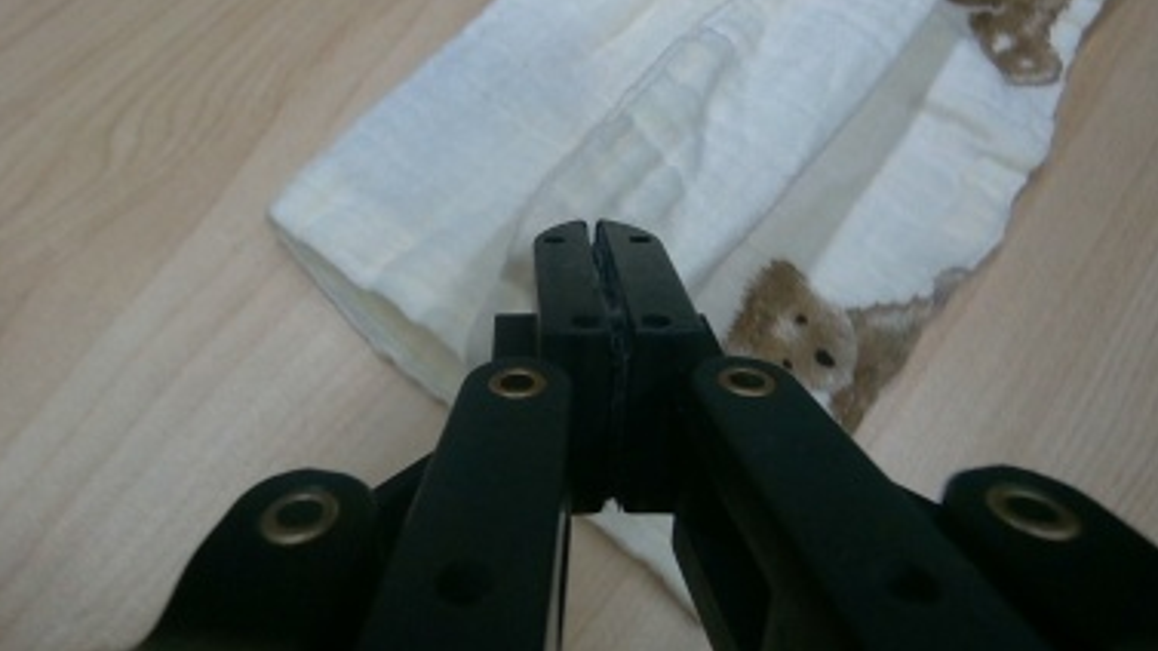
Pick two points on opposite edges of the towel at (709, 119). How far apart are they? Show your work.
True span ≈ 24.3 cm
Endpoints: (270, 214), (1075, 41)
Span in the image = √((1075 − 270)² + (214 − 41)²) = 823 px
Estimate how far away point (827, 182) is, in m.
0.180
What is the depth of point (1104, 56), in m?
0.203
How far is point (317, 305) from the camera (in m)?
0.162
